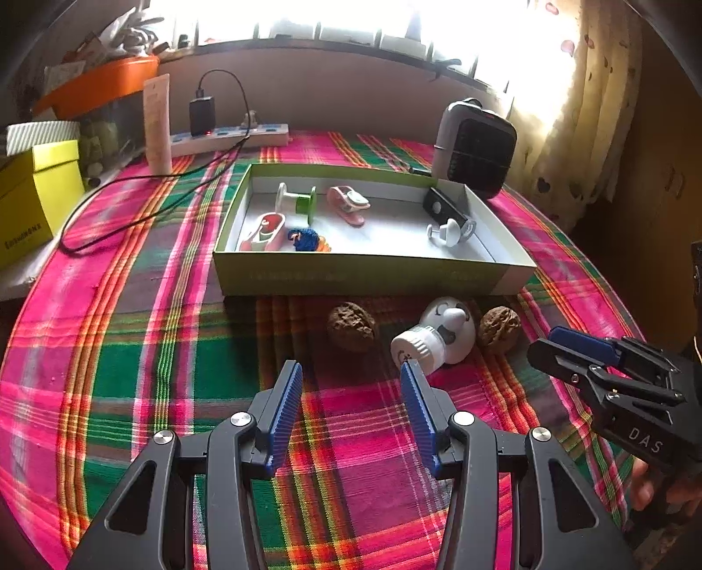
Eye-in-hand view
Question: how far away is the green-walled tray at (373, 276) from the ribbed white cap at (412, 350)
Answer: ~5.6 centimetres

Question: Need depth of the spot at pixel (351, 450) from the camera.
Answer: ~11.4 centimetres

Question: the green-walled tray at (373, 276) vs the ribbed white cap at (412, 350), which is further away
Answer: the green-walled tray

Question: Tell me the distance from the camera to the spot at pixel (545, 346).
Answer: ~12.7 centimetres

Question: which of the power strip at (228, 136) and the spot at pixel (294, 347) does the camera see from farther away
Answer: the power strip at (228, 136)

